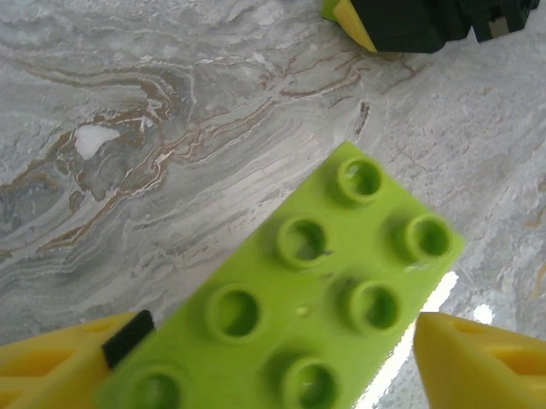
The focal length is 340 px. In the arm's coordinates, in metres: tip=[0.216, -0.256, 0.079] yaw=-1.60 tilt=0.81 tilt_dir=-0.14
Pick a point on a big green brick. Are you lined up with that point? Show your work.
Big green brick: at (316, 307)
Spot straight below the gripper: (281, 330)
Offset right in the picture: about 0.001 m
Offset up in the picture: about 0.004 m
Picture right, in the arm's axes = (cos(yaw), sin(yaw)) = (cos(-1.60), sin(-1.60)) = (-0.029, -1.000)
Picture up, in the arm's axes = (-sin(yaw), cos(yaw)) = (1.000, -0.029)
Move = offset right * picture right + offset up * picture up = 0.001 * (-0.029, -1.000) + 0.004 * (1.000, -0.029) = (0.004, -0.001) m
Goal = tip + move = (0.216, -0.256) + (0.004, -0.001) = (0.220, -0.257) m
Distance to move = sqrt(0.004^2 + (-0.001)^2) = 0.004 m
Lined up (within 0.02 m)? 0.004 < 0.02, so yes
